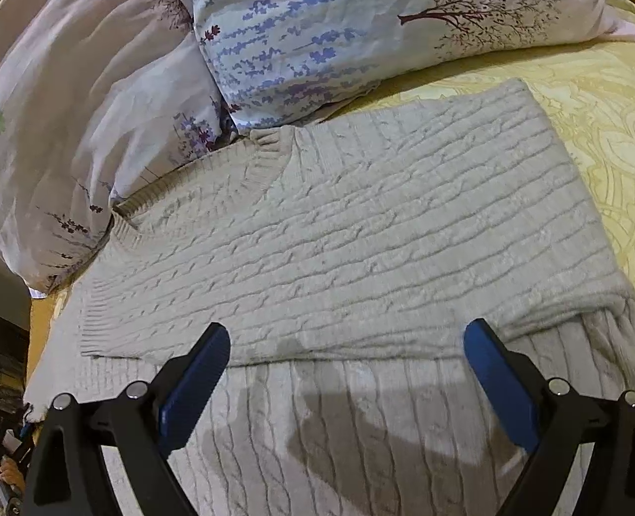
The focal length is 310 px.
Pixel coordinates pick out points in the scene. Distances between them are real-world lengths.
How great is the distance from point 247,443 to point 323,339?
0.070m

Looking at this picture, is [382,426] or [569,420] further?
[382,426]

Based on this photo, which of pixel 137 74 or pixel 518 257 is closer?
pixel 518 257

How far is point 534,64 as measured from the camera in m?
0.157

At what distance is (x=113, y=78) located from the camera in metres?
0.184

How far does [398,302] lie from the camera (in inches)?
5.36

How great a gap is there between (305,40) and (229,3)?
6.2cm

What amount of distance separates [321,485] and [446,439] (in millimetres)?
60

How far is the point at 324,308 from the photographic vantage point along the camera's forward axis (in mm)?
148

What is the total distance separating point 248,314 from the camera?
0.547ft

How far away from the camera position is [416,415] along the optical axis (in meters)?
0.109

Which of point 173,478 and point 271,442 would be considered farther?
point 271,442

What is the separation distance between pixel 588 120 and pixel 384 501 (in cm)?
24.3

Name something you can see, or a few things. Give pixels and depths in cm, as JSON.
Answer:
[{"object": "pillows", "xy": [349, 9], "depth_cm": 14.4}]

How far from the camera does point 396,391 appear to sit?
11.7 centimetres

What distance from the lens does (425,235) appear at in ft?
0.473

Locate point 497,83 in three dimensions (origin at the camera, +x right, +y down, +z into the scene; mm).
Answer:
(127, -126, 165)

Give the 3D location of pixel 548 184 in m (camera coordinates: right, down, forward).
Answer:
(0.106, -0.033, 0.108)
